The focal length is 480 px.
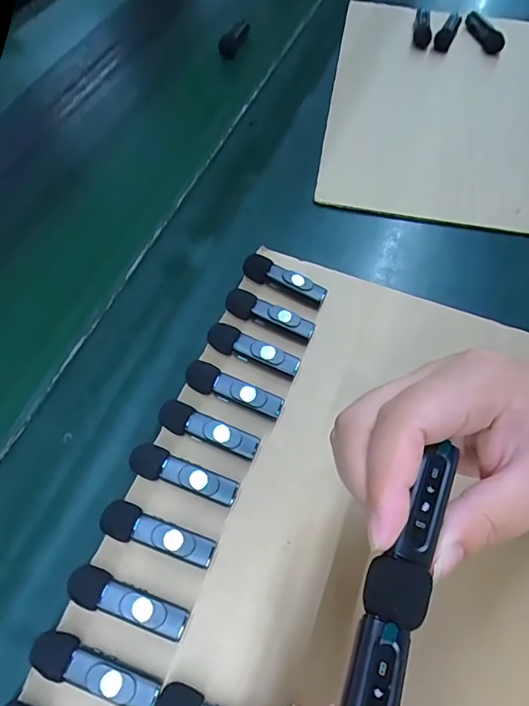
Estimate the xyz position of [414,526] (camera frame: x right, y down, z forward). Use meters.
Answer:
(0.050, 0.058, 0.161)

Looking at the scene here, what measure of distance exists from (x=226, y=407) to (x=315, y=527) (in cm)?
9.0

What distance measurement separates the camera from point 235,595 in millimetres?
258

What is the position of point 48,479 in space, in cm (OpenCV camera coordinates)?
(-12.9, 7.6, 28.6)

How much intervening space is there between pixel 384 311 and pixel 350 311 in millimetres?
25

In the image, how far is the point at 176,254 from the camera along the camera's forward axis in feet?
1.24

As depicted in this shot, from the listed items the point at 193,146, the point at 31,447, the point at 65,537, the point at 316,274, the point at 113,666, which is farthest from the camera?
the point at 193,146

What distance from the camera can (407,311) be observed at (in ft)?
1.15

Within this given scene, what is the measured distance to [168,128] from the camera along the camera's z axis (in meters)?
0.52

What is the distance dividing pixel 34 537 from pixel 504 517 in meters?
0.24

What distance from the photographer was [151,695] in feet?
0.74

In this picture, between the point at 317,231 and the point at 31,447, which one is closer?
the point at 31,447

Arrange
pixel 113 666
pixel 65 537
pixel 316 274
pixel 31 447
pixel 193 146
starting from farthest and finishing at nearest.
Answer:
1. pixel 193 146
2. pixel 316 274
3. pixel 31 447
4. pixel 65 537
5. pixel 113 666

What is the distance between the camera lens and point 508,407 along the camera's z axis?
0.17m

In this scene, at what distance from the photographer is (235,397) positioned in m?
0.30

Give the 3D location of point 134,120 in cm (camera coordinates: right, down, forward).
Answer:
(-14.4, -25.7, 53.0)

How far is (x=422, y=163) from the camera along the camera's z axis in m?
0.78

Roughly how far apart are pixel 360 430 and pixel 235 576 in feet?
0.44

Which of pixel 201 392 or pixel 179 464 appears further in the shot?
pixel 201 392

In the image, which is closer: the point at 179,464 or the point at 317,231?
the point at 179,464

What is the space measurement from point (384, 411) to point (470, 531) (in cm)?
4.9

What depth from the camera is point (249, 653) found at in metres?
0.24

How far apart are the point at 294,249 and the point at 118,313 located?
144mm
